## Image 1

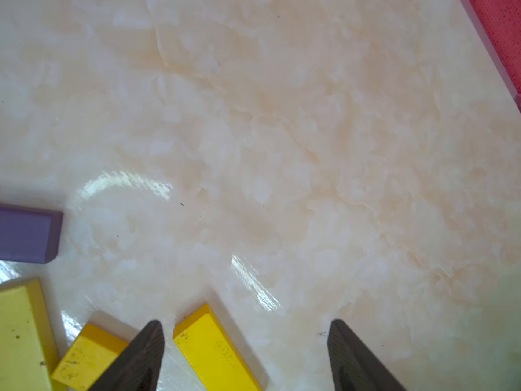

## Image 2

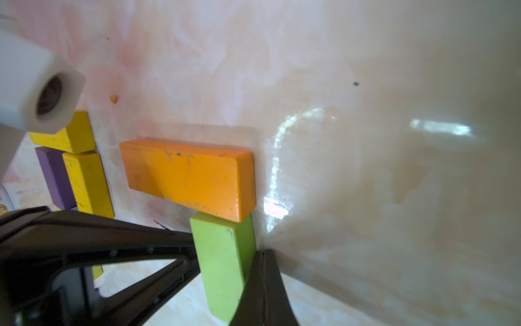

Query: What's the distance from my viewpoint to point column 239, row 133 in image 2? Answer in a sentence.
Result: As far as I can tell, point column 239, row 133 in image 2 is 8.7 centimetres from the camera.
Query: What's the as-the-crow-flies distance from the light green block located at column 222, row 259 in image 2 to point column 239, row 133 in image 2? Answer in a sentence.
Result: Going straight from the light green block located at column 222, row 259 in image 2 to point column 239, row 133 in image 2 covers 5.8 centimetres.
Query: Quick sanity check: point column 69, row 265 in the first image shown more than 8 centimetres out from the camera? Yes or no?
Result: yes
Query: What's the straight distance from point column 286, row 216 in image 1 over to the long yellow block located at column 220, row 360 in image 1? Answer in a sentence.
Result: The segment joining point column 286, row 216 in image 1 and the long yellow block located at column 220, row 360 in image 1 has a length of 10.9 centimetres.
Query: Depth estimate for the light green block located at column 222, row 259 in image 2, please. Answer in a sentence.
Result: The light green block located at column 222, row 259 in image 2 appears at a camera distance of 8.9 centimetres.
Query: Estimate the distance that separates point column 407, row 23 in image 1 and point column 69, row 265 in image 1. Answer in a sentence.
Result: Point column 69, row 265 in image 1 lies at a distance from point column 407, row 23 in image 1 of about 32.8 centimetres.
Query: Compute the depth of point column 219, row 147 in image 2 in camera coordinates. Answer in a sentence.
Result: Point column 219, row 147 in image 2 lies at roughly 9.4 centimetres from the camera.
